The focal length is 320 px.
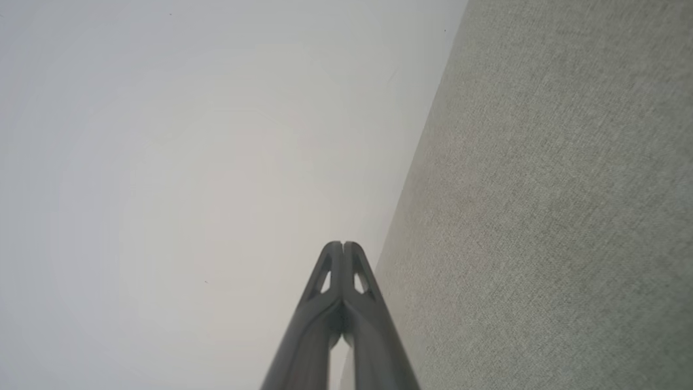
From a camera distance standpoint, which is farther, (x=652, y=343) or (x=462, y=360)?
(x=462, y=360)

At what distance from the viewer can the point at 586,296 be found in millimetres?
142

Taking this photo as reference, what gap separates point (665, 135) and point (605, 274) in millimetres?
59

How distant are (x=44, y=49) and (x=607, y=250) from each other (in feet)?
2.121

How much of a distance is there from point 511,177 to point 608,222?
6.6 centimetres

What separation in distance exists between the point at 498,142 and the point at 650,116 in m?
0.094

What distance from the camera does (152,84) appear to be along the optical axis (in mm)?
467

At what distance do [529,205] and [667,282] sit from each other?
0.244ft

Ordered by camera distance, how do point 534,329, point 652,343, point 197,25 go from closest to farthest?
point 652,343 → point 534,329 → point 197,25

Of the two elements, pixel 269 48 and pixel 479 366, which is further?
pixel 269 48

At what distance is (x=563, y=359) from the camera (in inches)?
5.85

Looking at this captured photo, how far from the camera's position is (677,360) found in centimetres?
10.5

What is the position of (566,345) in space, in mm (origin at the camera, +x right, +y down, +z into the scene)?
(102, 70, 148)

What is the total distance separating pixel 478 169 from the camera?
0.235 m

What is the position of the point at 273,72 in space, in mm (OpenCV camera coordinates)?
(-112, -189, 492)

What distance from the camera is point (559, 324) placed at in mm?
152

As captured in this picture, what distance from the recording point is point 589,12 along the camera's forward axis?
0.159m

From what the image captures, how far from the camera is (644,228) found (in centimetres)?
12.2

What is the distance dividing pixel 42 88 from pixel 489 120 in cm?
59.5

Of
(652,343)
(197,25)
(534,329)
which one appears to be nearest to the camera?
(652,343)

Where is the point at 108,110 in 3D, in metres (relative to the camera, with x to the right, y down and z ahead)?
(-0.361, -0.128, 0.472)

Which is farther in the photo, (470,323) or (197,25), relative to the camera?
(197,25)

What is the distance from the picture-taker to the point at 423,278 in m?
0.296
